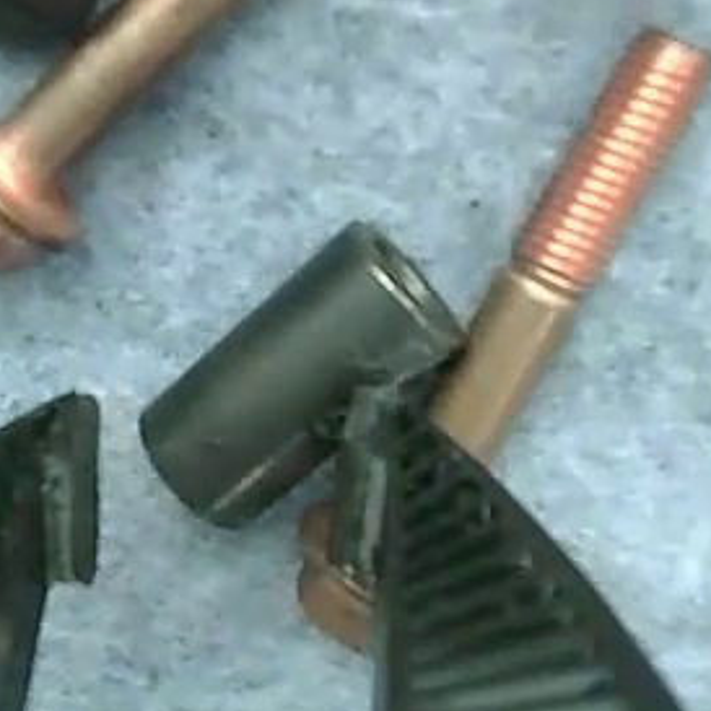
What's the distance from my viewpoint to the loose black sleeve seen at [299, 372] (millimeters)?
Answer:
Roughly 123mm from the viewpoint.
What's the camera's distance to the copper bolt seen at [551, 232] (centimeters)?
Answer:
Approximately 12.3cm.
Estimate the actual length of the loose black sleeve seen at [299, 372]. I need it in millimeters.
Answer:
That's around 36mm.
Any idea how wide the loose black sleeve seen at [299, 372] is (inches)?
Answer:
About 0.6in.
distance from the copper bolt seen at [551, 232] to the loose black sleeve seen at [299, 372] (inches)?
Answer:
The distance is about 1.2in.
